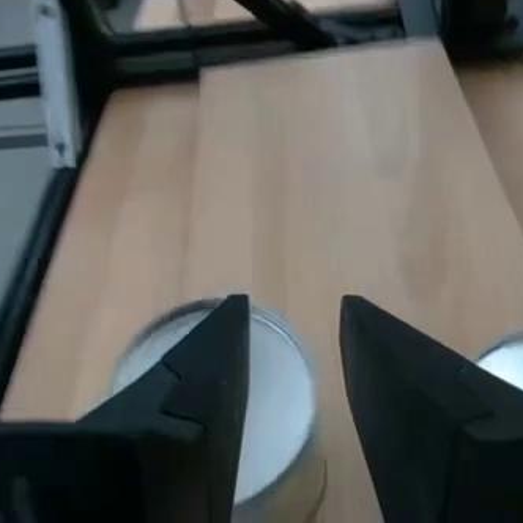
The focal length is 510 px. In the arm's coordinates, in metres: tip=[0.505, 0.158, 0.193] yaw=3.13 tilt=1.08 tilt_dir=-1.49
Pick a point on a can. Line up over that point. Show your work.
Can: at (281, 462)
Going straight down, the gripper lands at: (320, 416)
Error right in the picture ≈ -0.012 m
Error up in the picture ≈ -0.012 m
Picture right, in the arm's axes = (cos(yaw), sin(yaw)) = (cos(3.13), sin(3.13)) = (-1.000, 0.012)
Picture up, in the arm's axes = (-sin(yaw), cos(yaw)) = (-0.012, -1.000)
Move = error right × picture right + error up × picture up = -0.012 × (-1.000, 0.012) + (-0.012) × (-0.012, -1.000) = (0.012, 0.012) m
New position = tip + move = (0.505, 0.158) + (0.012, 0.012) = (0.517, 0.170) m
Distance to move = √(0.012² + 0.012²) = 0.017 m
Lined up before the move (within 0.02 m)? 0.017 < 0.02, so yes
